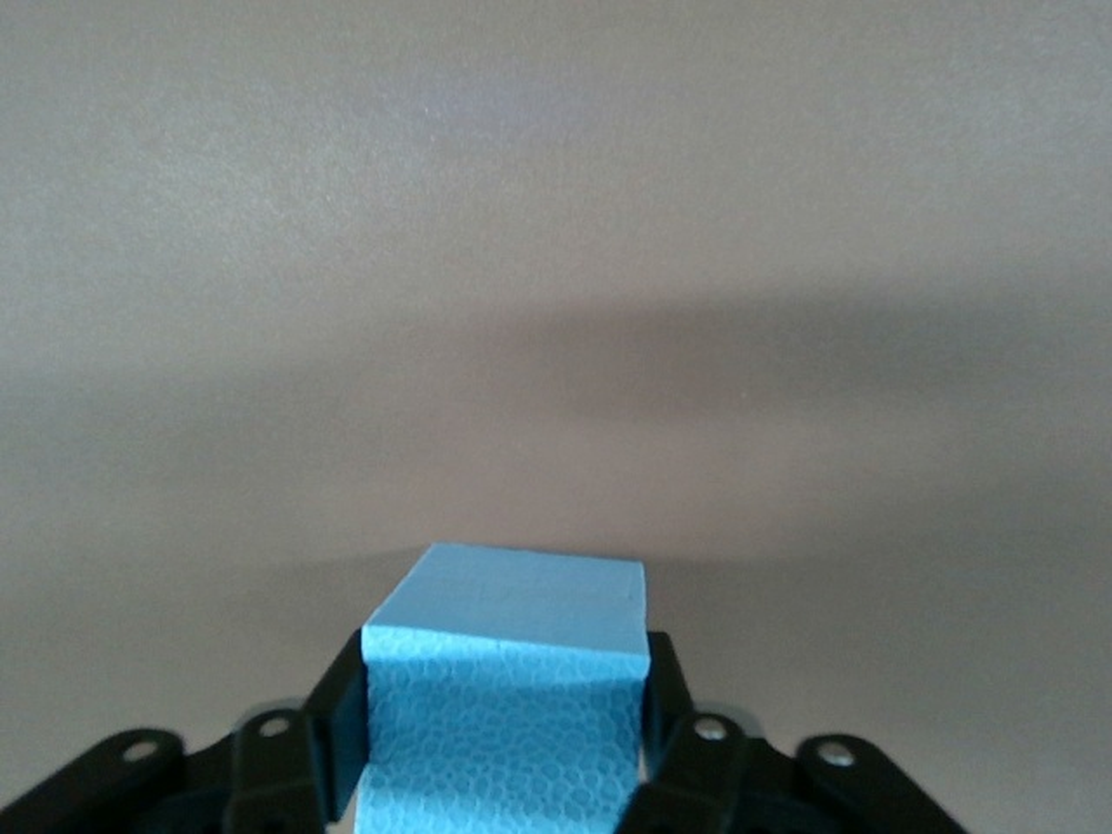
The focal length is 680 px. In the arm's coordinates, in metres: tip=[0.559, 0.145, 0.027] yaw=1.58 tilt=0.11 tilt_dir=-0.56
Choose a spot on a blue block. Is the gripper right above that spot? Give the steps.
Blue block: pixel (504, 713)
Where the gripper would land: (516, 664)
Gap right in the picture ~ 0.000 m
Gap up in the picture ~ 0.005 m, after correcting for the viewing angle (in raw pixels, the point is below the landing spot)
Picture right, in the arm's axes = (cos(yaw), sin(yaw)) = (cos(1.58), sin(1.58)) = (-0.009, 1.000)
Picture up, in the arm's axes = (-sin(yaw), cos(yaw)) = (-1.000, -0.009)
Move = gap right * picture right + gap up * picture up = 0.000 * (-0.009, 1.000) + 0.005 * (-1.000, -0.009) = (-0.005, 0.000) m
Goal = tip + move = (0.559, 0.145) + (-0.005, 0.000) = (0.554, 0.145) m
Distance to move = sqrt((-0.005)**2 + 0.000**2) = 0.005 m
Lined up (within 0.02 m)? 0.005 < 0.02, so yes
